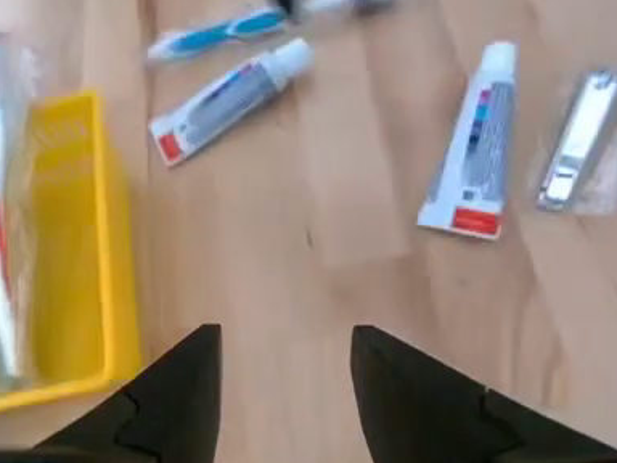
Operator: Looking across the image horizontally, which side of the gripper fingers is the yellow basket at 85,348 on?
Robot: Left
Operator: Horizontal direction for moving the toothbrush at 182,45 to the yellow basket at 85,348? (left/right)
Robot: Left
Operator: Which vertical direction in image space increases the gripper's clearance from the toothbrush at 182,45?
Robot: Down
